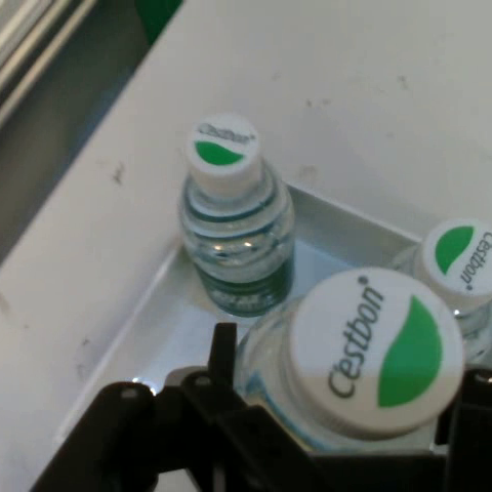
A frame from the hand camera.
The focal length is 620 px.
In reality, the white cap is 3.7 cm wide.
